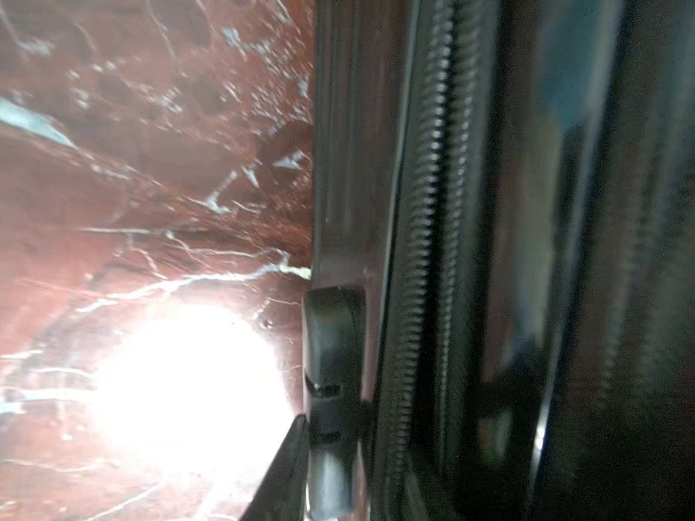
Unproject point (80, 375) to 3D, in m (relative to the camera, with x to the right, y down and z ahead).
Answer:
(-0.118, 0.048, 0.128)

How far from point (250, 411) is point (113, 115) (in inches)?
5.94

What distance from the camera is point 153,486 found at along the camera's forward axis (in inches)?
5.94

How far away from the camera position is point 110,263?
0.126m

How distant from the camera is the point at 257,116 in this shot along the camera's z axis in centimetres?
14.3

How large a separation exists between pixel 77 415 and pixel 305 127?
0.543 feet

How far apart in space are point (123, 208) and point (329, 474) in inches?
5.00

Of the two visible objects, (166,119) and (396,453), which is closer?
(396,453)

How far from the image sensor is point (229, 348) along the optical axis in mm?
156

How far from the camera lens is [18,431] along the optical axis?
122mm

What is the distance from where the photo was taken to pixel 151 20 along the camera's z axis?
0.388 feet

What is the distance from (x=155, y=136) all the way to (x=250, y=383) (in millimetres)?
125

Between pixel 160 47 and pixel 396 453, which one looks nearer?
pixel 396 453

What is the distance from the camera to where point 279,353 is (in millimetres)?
170

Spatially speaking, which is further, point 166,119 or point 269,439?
point 269,439

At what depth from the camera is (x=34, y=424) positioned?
0.124 meters

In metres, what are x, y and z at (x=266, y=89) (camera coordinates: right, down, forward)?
(-0.039, -0.078, 0.142)

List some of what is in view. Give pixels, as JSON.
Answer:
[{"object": "zip track", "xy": [423, 271]}]
